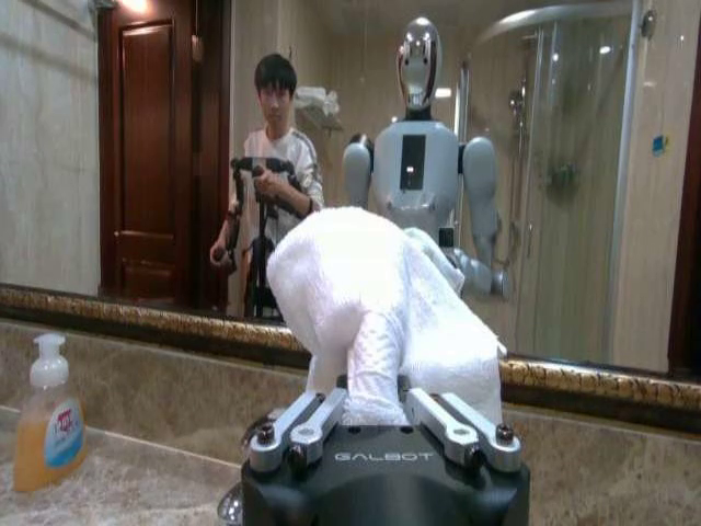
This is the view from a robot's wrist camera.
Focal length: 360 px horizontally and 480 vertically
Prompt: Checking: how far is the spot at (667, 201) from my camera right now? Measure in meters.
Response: 1.52

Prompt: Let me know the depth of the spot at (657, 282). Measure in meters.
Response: 1.56

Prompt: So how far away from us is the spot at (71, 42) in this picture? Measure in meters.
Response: 1.24

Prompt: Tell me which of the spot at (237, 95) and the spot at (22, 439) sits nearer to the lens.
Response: spot at (22, 439)

